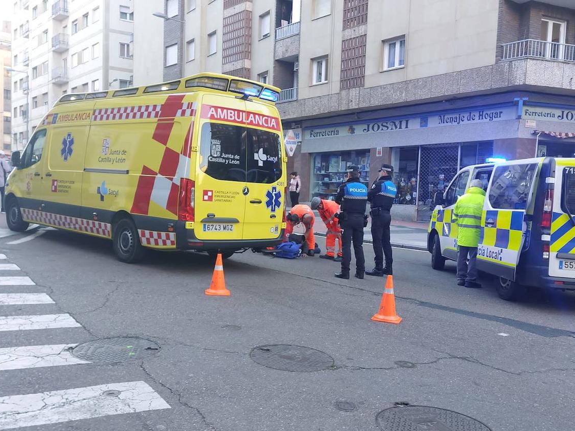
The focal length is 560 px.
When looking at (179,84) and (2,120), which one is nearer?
(179,84)

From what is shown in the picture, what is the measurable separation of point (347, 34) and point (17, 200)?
15221 millimetres

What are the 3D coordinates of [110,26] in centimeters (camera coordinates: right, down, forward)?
(-1390, -1487, 4407)

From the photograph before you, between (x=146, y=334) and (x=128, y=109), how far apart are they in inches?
192

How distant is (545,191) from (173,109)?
5170 mm

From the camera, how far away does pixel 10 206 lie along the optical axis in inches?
478

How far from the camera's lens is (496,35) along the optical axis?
17.2 m

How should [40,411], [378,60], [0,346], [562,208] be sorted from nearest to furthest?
[40,411] < [0,346] < [562,208] < [378,60]

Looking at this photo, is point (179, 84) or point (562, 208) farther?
point (179, 84)

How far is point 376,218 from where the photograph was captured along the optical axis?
30.9ft

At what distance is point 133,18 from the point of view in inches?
1529

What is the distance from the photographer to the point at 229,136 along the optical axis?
27.3 ft

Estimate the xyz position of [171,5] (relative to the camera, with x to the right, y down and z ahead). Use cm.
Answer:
(-706, -1279, 3421)

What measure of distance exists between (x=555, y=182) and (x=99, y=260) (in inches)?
269

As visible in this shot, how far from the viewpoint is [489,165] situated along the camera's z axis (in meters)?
8.90

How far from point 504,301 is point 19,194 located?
957cm

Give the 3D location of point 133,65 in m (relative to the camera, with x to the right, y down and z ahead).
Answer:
(-10.47, -10.22, 38.17)

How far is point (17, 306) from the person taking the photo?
6.03 m

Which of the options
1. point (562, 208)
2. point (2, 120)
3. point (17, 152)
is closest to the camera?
point (562, 208)

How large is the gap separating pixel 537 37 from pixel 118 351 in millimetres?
17304

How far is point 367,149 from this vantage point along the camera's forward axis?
22.7 metres

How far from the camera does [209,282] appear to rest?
782 centimetres

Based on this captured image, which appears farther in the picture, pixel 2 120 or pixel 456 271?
pixel 2 120
